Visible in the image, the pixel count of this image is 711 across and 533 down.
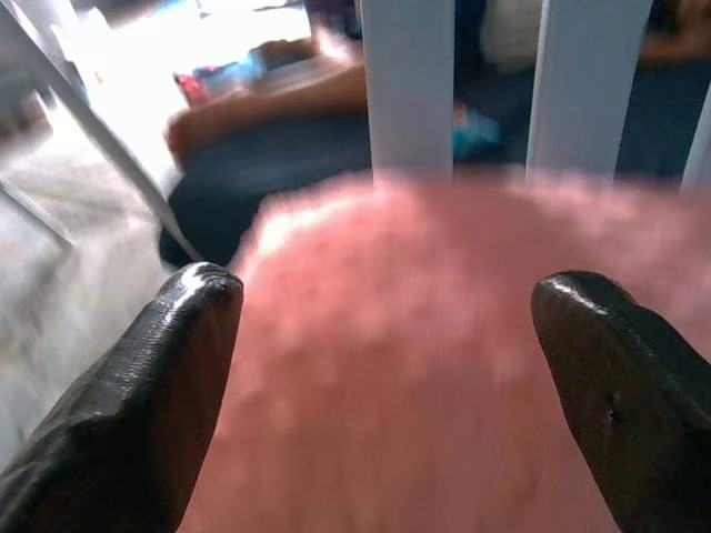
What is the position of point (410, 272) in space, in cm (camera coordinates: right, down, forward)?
(1.6, 0.2, 14.2)

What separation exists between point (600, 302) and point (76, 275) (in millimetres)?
934

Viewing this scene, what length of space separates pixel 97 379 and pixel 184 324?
0.015 metres

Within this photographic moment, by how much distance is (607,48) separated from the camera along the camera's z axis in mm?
204

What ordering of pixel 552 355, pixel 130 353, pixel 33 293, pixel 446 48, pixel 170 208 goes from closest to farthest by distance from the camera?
1. pixel 130 353
2. pixel 552 355
3. pixel 446 48
4. pixel 170 208
5. pixel 33 293

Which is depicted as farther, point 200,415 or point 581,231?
point 581,231

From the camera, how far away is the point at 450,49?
0.211 m

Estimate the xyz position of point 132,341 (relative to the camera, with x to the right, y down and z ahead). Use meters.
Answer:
(-0.034, 0.011, 0.067)

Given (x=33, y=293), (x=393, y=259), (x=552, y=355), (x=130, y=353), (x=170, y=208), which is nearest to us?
(x=130, y=353)

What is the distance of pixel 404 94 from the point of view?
222 mm

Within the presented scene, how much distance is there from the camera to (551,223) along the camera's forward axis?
0.155 m

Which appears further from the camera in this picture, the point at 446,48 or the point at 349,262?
the point at 446,48

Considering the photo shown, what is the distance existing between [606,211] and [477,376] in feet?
0.308

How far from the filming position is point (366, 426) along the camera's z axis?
0.334 ft

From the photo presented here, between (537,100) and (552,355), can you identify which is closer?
(552,355)

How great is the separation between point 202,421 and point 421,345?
59 mm

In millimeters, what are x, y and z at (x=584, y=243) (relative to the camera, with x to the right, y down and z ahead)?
(72, -8, 144)

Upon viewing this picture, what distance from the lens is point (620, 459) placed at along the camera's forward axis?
69mm

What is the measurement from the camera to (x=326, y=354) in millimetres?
118

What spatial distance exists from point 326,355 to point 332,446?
0.023 metres

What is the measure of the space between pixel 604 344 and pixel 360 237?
0.330 ft

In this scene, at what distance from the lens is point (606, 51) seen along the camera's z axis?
205 millimetres

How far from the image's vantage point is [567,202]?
167mm
